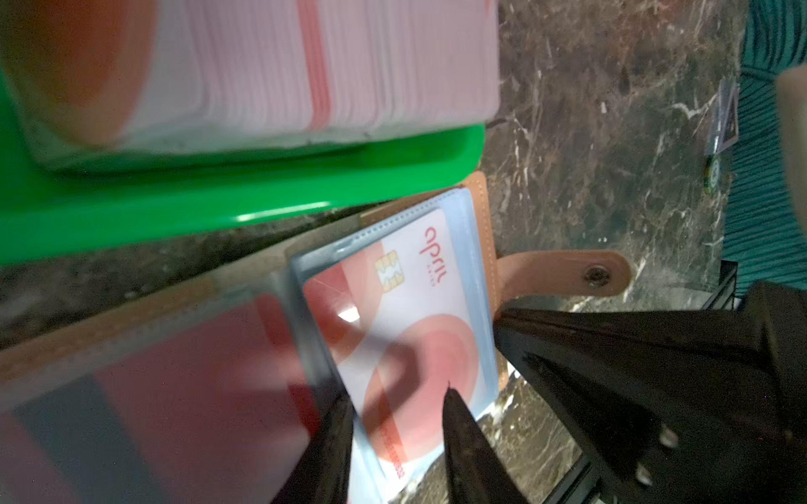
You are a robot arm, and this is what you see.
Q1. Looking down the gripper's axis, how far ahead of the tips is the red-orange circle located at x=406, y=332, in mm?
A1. 13 mm.

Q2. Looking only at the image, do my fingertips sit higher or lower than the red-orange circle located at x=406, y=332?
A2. Lower.

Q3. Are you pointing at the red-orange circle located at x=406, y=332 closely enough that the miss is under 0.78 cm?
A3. No.

